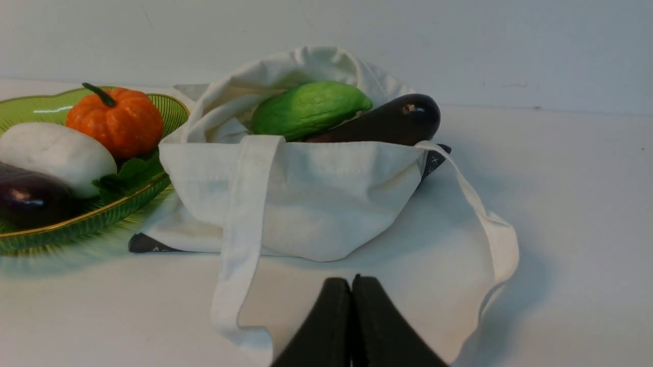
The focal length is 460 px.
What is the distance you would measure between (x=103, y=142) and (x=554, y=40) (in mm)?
482

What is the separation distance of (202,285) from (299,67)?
20.0 cm

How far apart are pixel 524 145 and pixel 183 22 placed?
0.413m

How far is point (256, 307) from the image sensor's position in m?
0.312

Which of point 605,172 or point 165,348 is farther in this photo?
point 605,172

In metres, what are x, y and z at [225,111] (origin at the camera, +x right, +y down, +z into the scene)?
(-0.081, -0.062, 0.374)

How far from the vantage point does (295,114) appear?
0.398 meters

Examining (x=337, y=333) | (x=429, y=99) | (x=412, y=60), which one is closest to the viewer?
(x=337, y=333)

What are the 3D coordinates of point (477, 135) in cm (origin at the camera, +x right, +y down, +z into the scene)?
(16.6, -5.8, 50.5)

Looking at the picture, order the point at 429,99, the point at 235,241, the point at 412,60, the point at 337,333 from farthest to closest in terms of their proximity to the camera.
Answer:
1. the point at 412,60
2. the point at 429,99
3. the point at 235,241
4. the point at 337,333

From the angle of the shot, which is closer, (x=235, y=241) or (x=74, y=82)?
(x=235, y=241)

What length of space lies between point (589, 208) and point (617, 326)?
13.2 cm

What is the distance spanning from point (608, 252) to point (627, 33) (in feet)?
0.942

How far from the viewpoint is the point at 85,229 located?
0.342m

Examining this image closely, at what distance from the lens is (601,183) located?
43.8 centimetres

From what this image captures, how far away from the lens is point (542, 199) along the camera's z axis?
1.362 feet

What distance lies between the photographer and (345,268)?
34.1 centimetres

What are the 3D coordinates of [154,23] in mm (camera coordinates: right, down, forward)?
(-204, -198, 556)

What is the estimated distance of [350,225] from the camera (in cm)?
33.7

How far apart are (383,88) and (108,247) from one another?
0.262 metres

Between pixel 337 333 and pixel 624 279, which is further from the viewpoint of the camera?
pixel 624 279

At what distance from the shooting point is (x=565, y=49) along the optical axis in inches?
20.72

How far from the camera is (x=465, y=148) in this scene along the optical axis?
0.483 meters
